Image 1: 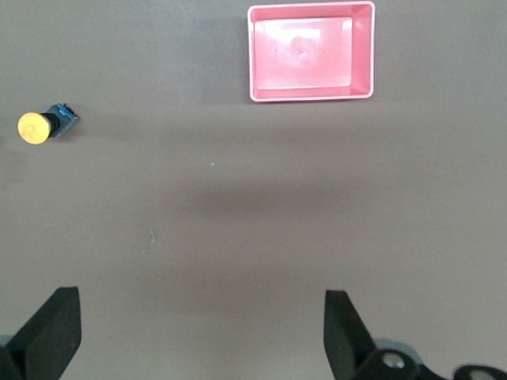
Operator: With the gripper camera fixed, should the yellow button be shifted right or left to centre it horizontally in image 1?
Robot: Right.
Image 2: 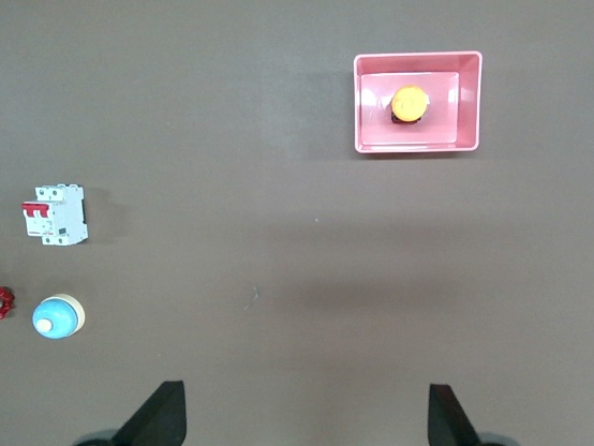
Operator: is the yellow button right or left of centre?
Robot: Right.
